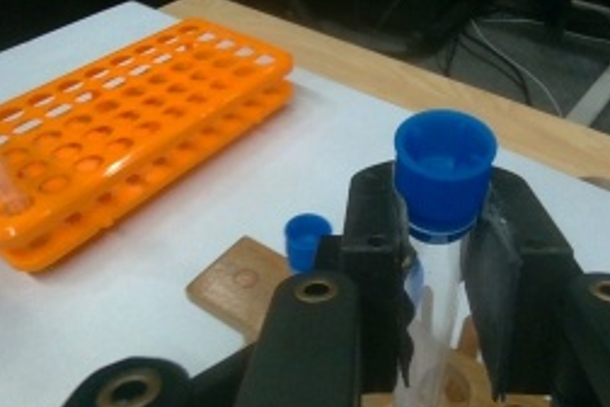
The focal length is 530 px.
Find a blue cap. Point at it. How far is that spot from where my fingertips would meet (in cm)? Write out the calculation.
Where the fingertips would meet: pixel (423, 212), depth ≈ 11.2 cm
Blue cap: pixel (444, 141), depth ≈ 8.6 cm
Ahead = object depth - fingertip depth = 8.6 - 11.2 = -2.6 cm
Right of the fingertips ≈ 0.1 cm
Down from the fingertips ≈ -1.3 cm
Straight-line distance = √(ahead² + right² + down²) = √((-2.6)² + 0.1² + (-1.3)²) = 2.9 cm
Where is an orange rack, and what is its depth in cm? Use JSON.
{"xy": [112, 127], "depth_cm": 35.0}
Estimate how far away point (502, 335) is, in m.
0.080
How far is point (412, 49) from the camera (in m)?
1.746
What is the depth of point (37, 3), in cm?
113.3
